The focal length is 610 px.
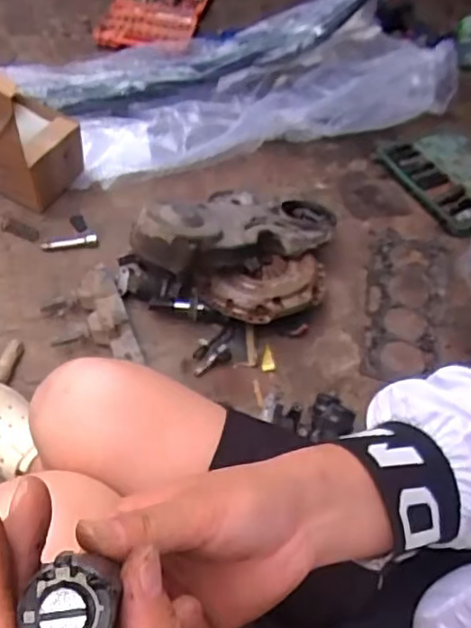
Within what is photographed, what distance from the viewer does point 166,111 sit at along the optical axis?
1.334 m

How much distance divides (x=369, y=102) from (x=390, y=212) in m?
0.311

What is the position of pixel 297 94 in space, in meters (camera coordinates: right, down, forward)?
(0.140, -0.506, 1.431)

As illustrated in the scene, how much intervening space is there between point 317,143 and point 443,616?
47.47 inches

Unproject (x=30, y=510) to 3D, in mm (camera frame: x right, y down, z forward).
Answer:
(-64, 61, 182)

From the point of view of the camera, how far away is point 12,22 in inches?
59.73

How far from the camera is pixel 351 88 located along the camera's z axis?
1412 mm

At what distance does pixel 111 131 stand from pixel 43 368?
0.578 m

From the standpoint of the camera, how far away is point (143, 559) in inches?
6.98

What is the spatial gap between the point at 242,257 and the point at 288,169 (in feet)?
1.387

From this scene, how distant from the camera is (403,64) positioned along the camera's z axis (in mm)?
1484

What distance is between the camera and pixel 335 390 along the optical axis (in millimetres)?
995

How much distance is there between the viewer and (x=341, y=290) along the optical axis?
1.122 metres

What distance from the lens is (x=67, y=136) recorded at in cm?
111.0

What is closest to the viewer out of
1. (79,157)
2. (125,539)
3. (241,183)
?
(125,539)

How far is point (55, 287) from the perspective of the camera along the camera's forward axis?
1.048 metres

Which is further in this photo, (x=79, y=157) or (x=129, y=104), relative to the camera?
(x=129, y=104)

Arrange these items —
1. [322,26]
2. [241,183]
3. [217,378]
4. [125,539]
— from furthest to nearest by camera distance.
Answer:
[322,26] → [241,183] → [217,378] → [125,539]

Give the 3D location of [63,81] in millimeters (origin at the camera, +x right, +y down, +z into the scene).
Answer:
(-387, -521, 1357)

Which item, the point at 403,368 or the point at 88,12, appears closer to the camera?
the point at 403,368

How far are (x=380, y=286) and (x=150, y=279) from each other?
1.405ft

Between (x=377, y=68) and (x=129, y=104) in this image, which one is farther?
(x=377, y=68)

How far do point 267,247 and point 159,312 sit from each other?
21.1 cm
